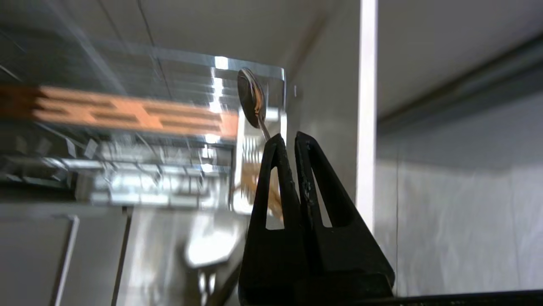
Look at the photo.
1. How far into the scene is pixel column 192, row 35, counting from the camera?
about 0.533 meters
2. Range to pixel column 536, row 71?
about 0.481 meters
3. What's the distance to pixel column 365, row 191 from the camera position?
about 0.236 meters
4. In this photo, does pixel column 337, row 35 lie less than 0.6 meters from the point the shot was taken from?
yes
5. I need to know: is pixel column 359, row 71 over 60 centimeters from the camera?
no
